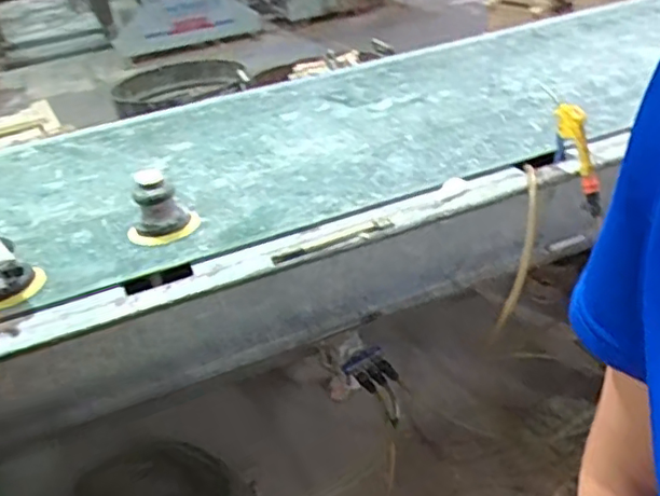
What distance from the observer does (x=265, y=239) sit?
40.39 inches

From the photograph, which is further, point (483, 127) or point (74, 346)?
point (483, 127)

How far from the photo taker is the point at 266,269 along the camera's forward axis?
962mm

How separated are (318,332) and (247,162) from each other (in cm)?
42.0

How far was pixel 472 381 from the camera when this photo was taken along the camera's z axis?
158.7 cm

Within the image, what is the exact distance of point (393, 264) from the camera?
3.513 ft

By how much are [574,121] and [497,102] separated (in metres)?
0.360

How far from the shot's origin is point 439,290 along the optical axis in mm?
1170

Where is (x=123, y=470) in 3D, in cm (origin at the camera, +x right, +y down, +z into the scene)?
(-44.9, 48.4, 138.0)

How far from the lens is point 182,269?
96.7 centimetres

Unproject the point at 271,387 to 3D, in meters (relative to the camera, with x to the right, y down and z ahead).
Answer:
(-0.143, 0.340, 1.546)

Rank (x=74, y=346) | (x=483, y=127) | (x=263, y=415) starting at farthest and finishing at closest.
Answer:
(x=263, y=415)
(x=483, y=127)
(x=74, y=346)

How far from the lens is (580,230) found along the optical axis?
1230 mm

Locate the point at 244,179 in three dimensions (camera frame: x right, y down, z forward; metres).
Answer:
(-0.168, -0.134, 1.244)

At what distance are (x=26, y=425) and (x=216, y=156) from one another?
0.635 metres

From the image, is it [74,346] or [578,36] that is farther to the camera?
[578,36]

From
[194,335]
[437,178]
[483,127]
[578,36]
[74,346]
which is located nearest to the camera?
[74,346]

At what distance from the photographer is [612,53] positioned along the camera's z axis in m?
1.646

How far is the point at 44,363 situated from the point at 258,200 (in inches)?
17.63

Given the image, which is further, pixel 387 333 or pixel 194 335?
pixel 387 333

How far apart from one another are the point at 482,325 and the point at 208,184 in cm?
90.0

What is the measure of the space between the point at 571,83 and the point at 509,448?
860mm

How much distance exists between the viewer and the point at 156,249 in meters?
1.024
